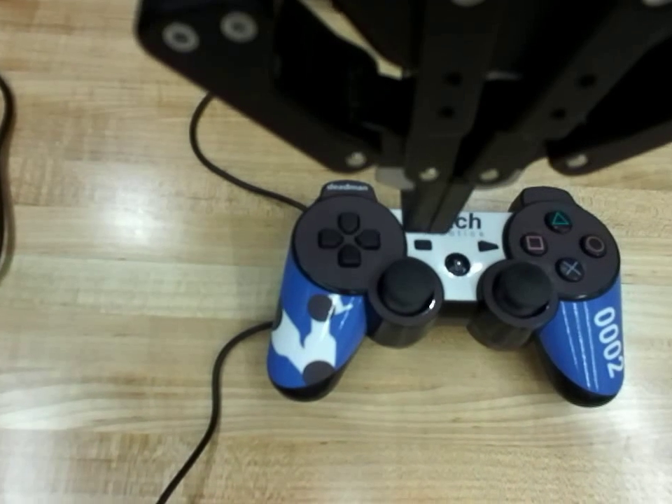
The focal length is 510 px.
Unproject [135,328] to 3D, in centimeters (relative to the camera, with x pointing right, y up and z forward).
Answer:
(-7.8, -3.0, 19.6)

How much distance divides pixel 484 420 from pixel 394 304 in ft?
0.216

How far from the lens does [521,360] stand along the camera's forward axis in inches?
8.09

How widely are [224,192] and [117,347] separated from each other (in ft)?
0.248

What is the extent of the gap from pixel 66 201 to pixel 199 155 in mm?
58

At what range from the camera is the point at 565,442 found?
0.643 feet

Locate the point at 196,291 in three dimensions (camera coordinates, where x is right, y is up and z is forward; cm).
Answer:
(-5.6, -1.6, 20.3)

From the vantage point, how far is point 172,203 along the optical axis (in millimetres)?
213

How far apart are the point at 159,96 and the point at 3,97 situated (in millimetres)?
66

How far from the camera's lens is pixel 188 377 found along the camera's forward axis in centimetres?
19.1

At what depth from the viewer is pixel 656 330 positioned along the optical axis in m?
0.215

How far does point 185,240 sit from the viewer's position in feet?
0.685

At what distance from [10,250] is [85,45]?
0.331ft

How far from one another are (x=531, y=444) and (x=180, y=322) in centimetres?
14.1

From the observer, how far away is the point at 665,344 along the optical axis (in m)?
0.214

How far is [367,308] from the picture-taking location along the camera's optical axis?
174 mm

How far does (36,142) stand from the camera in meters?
0.214

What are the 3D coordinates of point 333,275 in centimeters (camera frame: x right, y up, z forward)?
(-0.1, -0.8, 17.3)
